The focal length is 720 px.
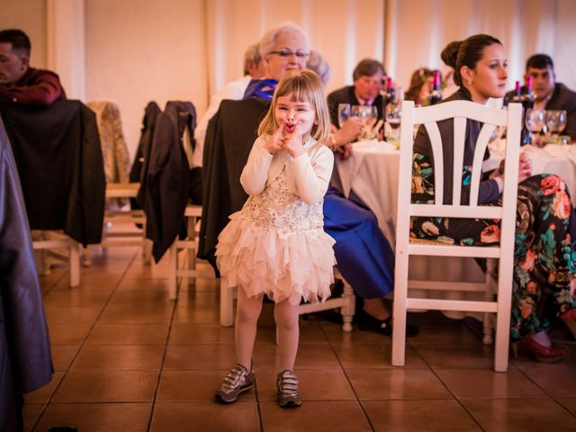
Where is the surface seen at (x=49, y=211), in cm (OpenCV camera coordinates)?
(-117, -2, 352)

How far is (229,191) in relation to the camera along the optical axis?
109 inches

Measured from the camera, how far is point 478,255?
248cm

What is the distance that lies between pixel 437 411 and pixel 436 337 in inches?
31.2

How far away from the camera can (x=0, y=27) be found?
5.48 metres

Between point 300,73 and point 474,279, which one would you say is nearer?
point 300,73

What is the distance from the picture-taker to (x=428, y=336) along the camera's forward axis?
2932 millimetres

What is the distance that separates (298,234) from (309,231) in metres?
0.04

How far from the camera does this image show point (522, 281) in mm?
2623

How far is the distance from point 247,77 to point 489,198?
1.46 metres

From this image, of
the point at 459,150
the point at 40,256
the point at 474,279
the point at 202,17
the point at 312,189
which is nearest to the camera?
the point at 312,189

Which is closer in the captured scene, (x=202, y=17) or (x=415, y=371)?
(x=415, y=371)

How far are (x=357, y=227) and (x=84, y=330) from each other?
3.85 feet

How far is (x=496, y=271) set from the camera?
2887mm

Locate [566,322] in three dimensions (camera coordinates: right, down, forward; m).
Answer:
(1.09, 0.42, 2.82)

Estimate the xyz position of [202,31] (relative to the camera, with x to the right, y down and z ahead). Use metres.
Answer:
(-0.70, -1.52, 5.94)

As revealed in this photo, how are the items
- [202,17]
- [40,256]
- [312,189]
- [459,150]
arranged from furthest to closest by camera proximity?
[202,17]
[40,256]
[459,150]
[312,189]

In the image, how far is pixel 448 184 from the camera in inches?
102

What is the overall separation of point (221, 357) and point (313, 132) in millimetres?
913

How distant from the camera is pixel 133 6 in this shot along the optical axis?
5852mm

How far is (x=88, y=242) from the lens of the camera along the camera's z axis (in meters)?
3.57

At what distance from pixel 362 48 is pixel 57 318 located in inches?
148
